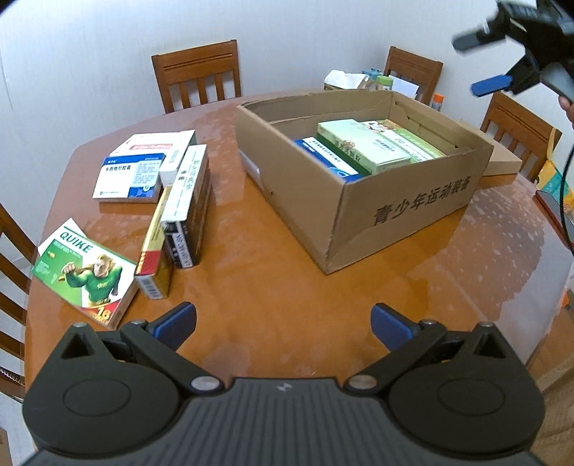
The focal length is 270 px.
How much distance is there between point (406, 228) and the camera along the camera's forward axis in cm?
28.3

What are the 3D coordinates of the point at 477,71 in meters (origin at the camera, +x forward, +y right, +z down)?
(0.809, 0.907, -0.800)

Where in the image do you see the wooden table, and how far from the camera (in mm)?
(280, 264), 273 mm

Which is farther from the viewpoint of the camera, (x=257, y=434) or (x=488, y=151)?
(x=488, y=151)

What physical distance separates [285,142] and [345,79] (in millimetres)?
575

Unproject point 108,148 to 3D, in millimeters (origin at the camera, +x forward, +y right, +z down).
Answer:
(483, -397, -210)

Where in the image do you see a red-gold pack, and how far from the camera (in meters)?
[153, 257], 0.225 meters

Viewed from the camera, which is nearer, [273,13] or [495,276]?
[495,276]

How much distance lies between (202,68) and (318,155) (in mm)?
961

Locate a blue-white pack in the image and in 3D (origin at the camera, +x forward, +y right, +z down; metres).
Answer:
(131,176), at (0.333, -0.221, -0.094)

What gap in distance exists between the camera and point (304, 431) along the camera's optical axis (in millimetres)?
44

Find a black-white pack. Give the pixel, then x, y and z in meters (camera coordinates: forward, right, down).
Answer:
(190, 200), at (0.244, -0.090, -0.040)

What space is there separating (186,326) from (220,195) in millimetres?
251

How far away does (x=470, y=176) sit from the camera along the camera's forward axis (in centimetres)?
28.8

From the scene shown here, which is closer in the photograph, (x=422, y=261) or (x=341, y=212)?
(x=341, y=212)

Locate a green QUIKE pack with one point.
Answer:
(83, 270)

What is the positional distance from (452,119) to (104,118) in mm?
1293

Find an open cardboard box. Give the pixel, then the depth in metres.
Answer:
[413,200], 0.250 metres

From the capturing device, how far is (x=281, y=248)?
287 millimetres

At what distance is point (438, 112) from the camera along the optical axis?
0.338 metres

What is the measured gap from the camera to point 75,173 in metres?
0.419

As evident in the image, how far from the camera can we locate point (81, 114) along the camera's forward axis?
0.844 meters

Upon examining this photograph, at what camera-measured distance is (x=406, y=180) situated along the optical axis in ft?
0.727
